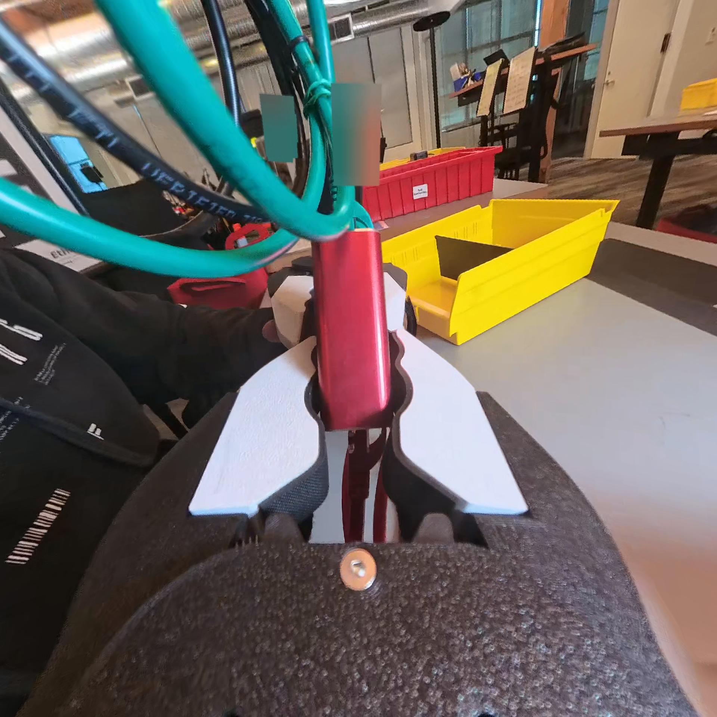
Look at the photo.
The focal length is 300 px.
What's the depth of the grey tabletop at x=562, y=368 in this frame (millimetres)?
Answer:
~319 mm
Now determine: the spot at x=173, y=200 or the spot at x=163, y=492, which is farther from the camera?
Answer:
the spot at x=173, y=200
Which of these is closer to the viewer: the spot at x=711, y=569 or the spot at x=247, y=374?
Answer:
the spot at x=711, y=569
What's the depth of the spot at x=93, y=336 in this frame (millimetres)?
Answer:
~325 mm
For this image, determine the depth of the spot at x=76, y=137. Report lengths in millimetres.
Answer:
~4937 mm
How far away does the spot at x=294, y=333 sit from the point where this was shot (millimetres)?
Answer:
~146 mm
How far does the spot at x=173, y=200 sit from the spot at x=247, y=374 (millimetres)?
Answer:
~3664 mm
